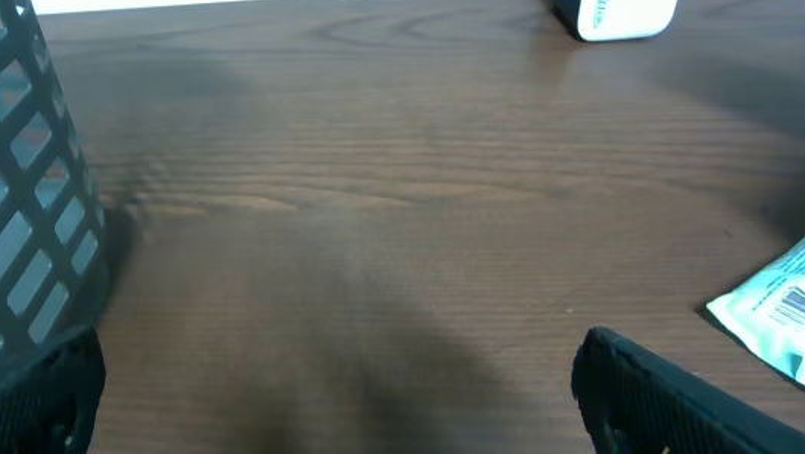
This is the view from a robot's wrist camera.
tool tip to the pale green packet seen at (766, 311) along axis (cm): 10.9
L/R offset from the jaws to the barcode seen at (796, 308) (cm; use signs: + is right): +21.0
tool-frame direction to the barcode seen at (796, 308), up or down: down
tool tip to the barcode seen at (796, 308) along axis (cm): 10.4
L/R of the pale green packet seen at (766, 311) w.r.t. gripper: right
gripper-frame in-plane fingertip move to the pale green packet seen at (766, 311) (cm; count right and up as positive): (+20.3, -8.4)
